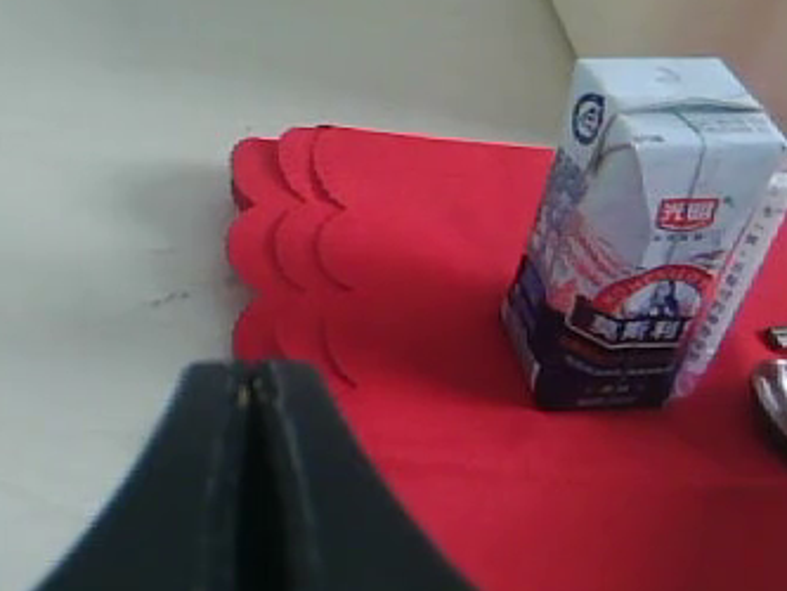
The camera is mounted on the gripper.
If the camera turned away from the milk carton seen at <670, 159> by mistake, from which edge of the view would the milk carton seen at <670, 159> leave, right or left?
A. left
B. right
B.
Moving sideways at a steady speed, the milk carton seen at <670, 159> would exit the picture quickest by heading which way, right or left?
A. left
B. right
B.
